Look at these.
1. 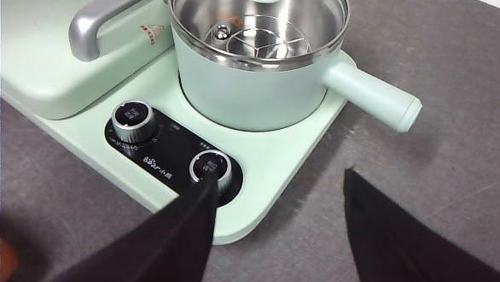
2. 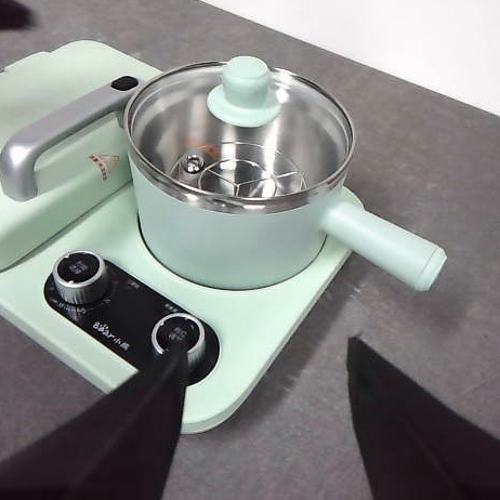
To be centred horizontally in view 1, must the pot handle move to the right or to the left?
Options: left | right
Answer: right
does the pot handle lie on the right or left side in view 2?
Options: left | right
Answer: left
